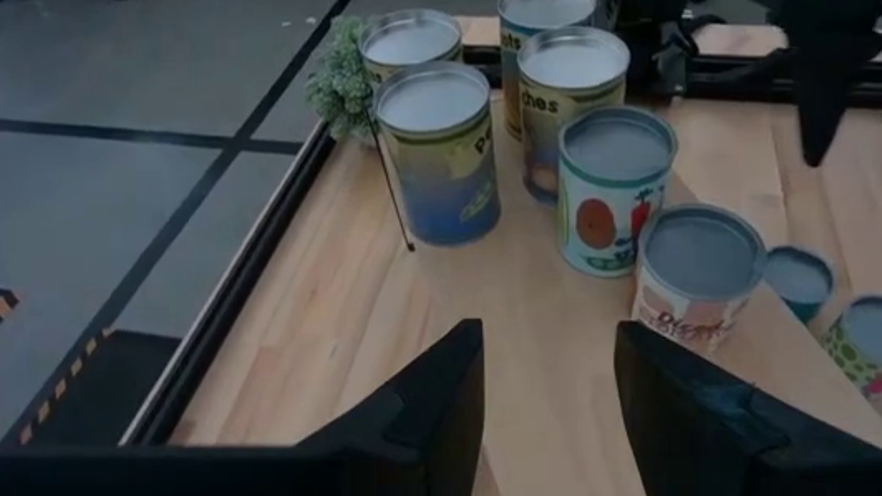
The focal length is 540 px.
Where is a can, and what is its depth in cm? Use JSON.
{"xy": [431, 100], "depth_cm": 30.5}
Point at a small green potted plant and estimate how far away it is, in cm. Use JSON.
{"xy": [335, 88], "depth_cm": 56.7}
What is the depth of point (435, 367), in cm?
8.2
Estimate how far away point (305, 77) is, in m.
2.482
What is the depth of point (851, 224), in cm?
54.5
